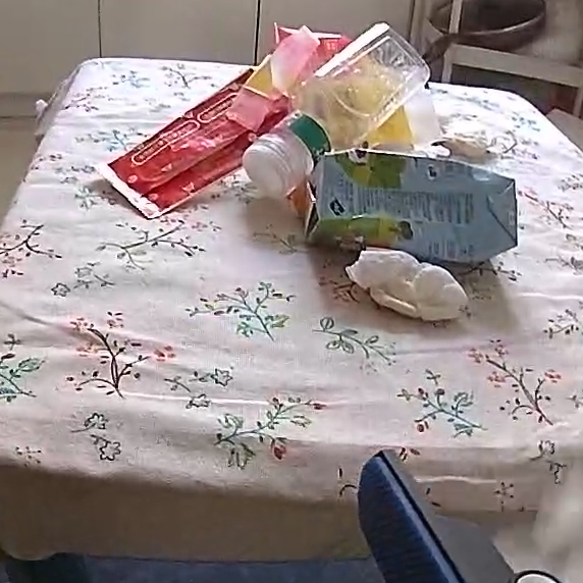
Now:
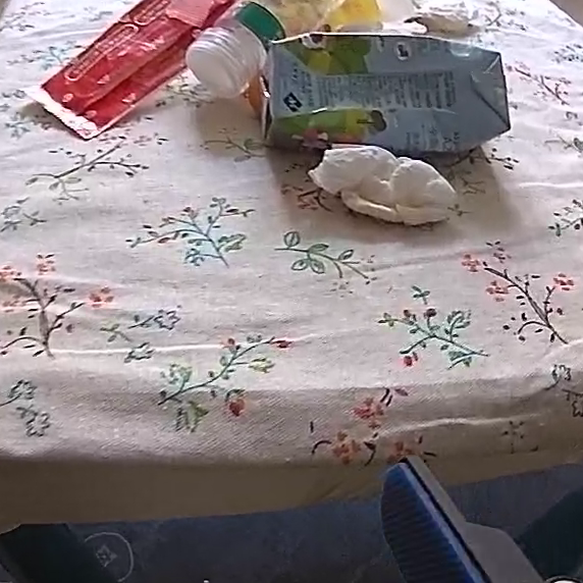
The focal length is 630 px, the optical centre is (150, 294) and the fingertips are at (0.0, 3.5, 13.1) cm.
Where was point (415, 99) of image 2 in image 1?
[439, 214]
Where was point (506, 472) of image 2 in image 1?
[496, 528]
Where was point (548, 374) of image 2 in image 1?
[536, 447]
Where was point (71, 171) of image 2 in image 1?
[136, 244]
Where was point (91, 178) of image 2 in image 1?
[154, 253]
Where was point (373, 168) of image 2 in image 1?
[399, 270]
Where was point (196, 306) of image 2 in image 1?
[246, 369]
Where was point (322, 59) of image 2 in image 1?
[364, 172]
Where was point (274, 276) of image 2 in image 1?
[311, 352]
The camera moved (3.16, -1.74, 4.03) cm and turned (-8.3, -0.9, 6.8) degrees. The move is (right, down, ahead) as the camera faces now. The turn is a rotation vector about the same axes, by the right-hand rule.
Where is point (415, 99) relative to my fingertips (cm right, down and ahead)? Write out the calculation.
Match in image 1: (439, 214)
Lens distortion: large, but it mostly cancels out here
With the camera's turn undone = (439, 214) rotated by (8.3, 0.9, -6.8) degrees = (444, 82)
Disparity in x = 444 − 415 = 29 px
Pixels from centre = 444 − 150 = 294 px
Depth = (focal length × move right − pixels from centre × move ahead) ÷ disparity = (630 × 3.16 − 294 × 4.03) ÷ 29 = (1990.8 − 1184.82) ÷ 29 = 805.98 ÷ 29 = 27.8 cm
Right of the camera ≈ 13.0 cm
Down from the camera ≈ -9.6 cm
Offset = (right, down, depth) − fingertips = (13.0, -9.6, 27.8) − (0.0, 3.5, 13.1) = (13.0, -13.1, 14.7) cm
Between the fingers? no
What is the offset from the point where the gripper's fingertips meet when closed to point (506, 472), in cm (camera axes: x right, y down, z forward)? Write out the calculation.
Match in image 1: (496, 528)
Lens distortion: too large to triangulate
Depth by eye ≈ 20.8 cm
Right of the camera ≈ 13.7 cm
Down from the camera ≈ 6.9 cm
Offset = (right, down, depth) − fingertips = (13.7, 6.9, 20.8) − (0.0, 3.5, 13.1) = (13.7, 3.4, 7.7) cm
Between the fingers? no
